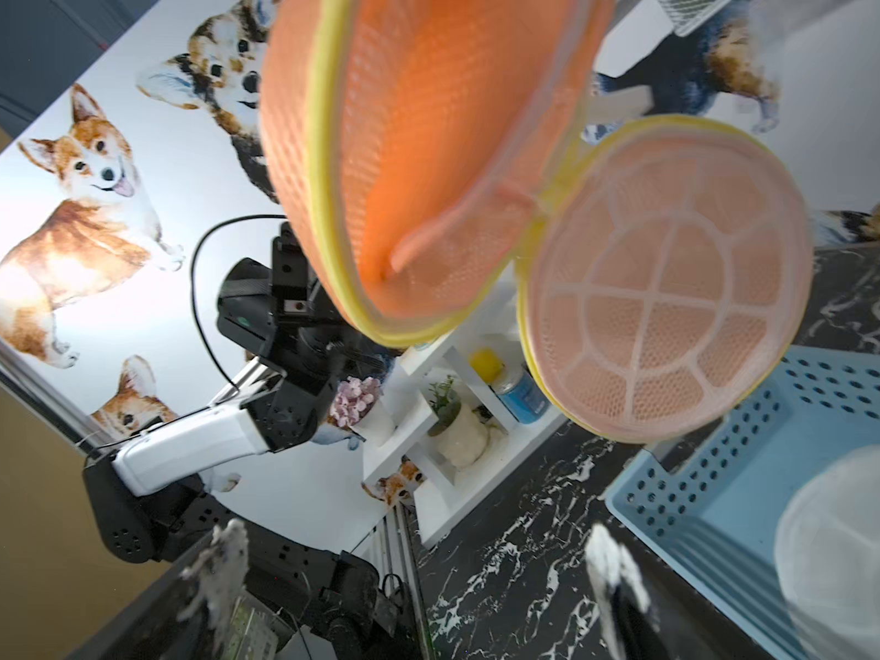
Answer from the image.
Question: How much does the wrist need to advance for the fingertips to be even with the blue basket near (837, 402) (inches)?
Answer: The gripper's remaining advance to be level with the blue basket near (837, 402) is 8.0 in.

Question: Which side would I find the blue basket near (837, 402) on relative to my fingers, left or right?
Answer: To line up with the blue basket near (837, 402), the gripper must shift right.

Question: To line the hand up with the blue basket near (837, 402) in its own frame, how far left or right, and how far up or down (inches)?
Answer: The alignment correction needed for the blue basket near (837, 402) in gripper coordinates is 14.3 in right and 4.1 in down.

